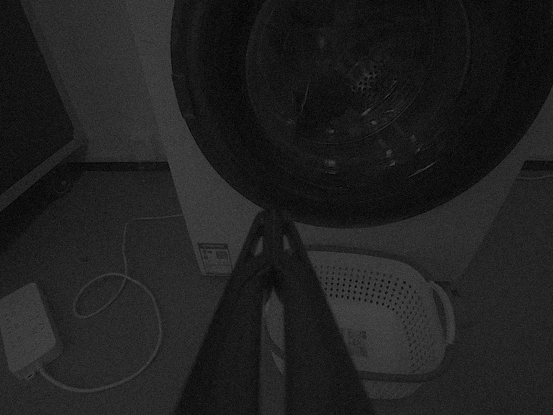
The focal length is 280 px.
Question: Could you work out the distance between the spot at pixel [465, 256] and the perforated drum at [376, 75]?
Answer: approx. 434 millimetres

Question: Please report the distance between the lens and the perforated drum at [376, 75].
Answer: approx. 421 millimetres

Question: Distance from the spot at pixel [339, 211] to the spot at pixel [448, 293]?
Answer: approx. 398 millimetres

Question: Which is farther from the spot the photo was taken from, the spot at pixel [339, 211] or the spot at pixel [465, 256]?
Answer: the spot at pixel [465, 256]

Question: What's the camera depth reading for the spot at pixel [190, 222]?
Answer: approx. 591 millimetres

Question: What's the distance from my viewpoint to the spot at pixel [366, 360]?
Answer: approx. 550 millimetres

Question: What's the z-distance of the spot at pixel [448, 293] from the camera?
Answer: approx. 663 millimetres

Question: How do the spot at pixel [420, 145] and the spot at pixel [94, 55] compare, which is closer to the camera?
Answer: the spot at pixel [420, 145]

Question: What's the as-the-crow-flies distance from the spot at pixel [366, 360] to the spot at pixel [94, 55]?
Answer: approx. 1202 millimetres

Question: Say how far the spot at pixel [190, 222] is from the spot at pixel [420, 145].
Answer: approx. 453 millimetres

